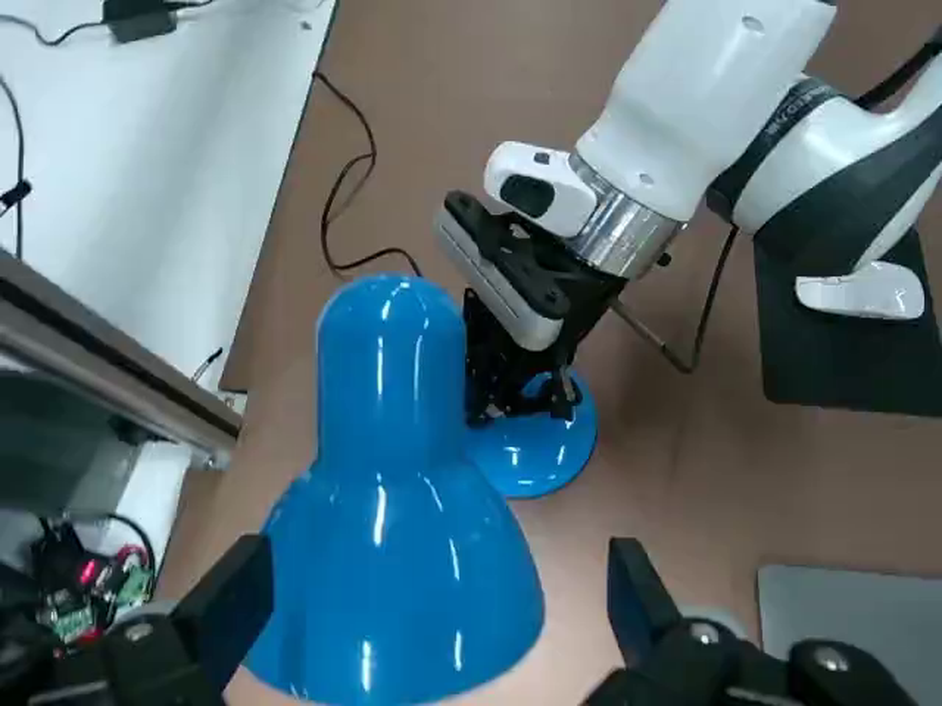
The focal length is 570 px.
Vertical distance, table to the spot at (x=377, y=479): 33.5 centimeters
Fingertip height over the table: 34.5 centimeters
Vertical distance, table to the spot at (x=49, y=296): 25.7 centimeters
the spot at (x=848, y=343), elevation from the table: 0.0 centimeters
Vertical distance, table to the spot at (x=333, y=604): 34.0 centimeters
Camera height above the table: 50.7 centimeters
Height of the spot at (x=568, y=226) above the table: 23.0 centimeters
